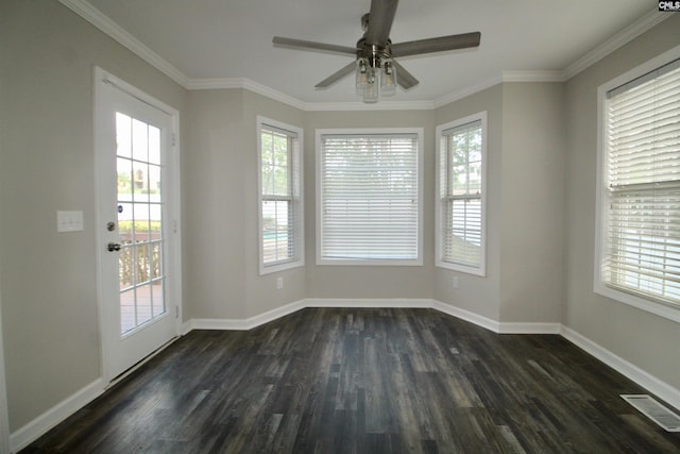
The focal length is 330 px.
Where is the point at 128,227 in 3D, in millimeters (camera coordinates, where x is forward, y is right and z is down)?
(2564, -1664, 0)

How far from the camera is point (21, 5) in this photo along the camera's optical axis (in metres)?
1.75

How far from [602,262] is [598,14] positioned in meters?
1.87

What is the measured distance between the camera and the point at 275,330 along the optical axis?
3420 mm

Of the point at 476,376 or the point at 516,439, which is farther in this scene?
the point at 476,376

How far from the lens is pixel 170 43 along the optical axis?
262 centimetres

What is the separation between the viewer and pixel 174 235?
321cm

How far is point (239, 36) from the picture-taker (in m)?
2.51

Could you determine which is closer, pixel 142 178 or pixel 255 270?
pixel 142 178

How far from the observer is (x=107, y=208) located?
7.68 ft

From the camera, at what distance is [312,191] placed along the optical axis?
415 centimetres

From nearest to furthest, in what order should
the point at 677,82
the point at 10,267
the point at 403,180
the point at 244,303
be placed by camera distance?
1. the point at 10,267
2. the point at 677,82
3. the point at 244,303
4. the point at 403,180

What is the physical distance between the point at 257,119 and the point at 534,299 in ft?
11.3

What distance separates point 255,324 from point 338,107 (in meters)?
2.74

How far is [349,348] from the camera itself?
2.96m

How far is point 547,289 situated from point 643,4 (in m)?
2.38

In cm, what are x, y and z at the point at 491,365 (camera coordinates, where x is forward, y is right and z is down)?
(263, 122, 111)

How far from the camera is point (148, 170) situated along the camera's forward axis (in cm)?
282

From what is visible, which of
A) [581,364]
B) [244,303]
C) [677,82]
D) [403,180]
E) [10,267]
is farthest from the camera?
[403,180]

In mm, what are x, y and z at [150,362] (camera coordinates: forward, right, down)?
(2711, -1573, 1119)

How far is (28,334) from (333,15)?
2.65 metres

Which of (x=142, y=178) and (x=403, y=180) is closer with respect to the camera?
(x=142, y=178)

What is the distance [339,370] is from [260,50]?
2686 millimetres
